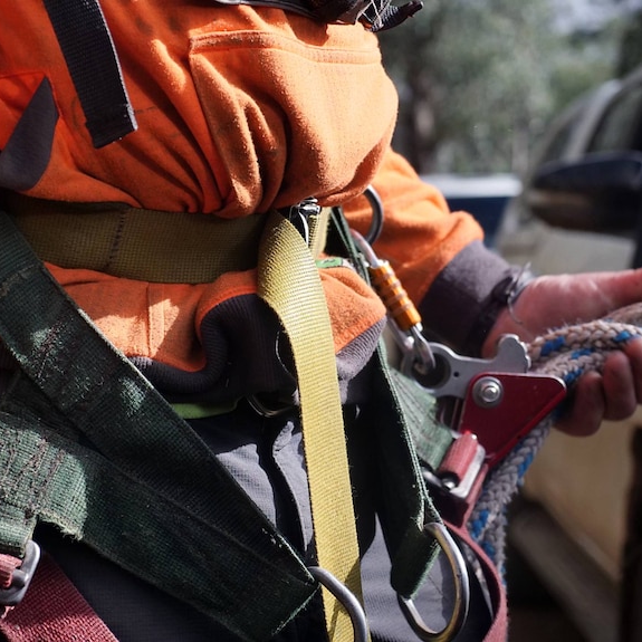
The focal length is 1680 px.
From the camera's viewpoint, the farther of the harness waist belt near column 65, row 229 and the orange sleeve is the orange sleeve.
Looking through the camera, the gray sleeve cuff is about 1413 mm away.
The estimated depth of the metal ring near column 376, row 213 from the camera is 1327 mm.
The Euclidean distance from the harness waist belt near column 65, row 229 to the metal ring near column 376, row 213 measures 332 mm.
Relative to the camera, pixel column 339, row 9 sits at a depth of 1103 mm.
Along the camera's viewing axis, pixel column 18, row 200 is 1081 mm out.
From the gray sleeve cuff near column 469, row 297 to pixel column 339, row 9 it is 381 mm.
